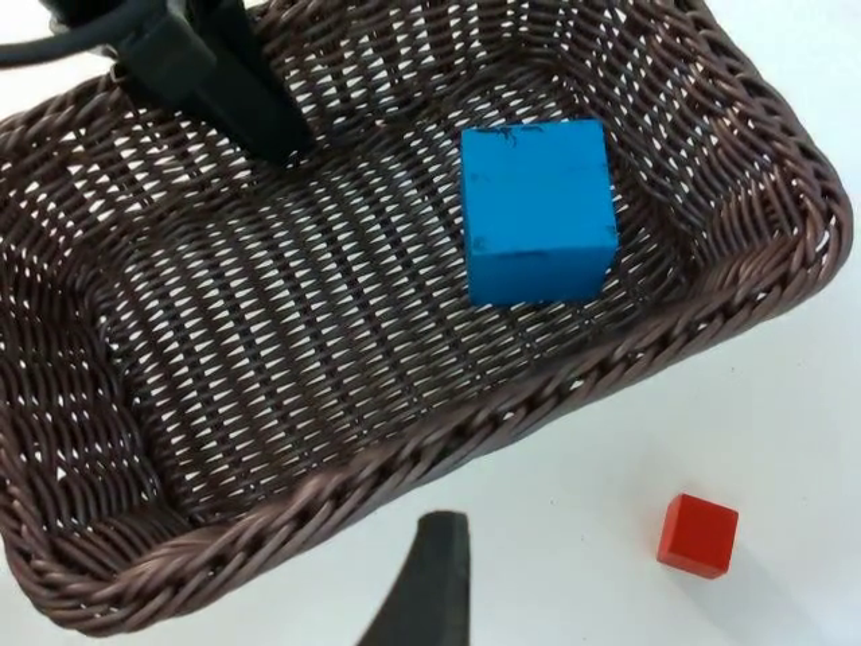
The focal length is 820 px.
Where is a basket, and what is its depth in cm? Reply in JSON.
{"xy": [315, 360], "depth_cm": 41.0}
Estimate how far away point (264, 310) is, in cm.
42.2
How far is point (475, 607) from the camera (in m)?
0.40
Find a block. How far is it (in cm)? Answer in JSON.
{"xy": [697, 537], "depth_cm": 38.4}
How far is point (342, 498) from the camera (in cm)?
23.5
